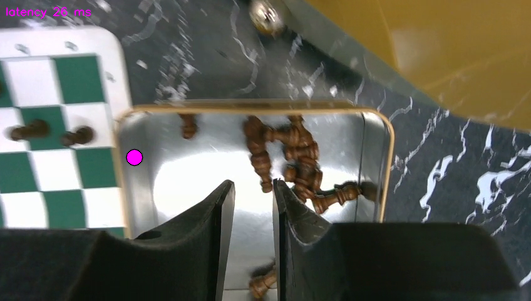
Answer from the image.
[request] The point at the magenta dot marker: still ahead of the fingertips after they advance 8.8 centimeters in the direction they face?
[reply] no
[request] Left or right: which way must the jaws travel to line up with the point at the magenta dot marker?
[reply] left
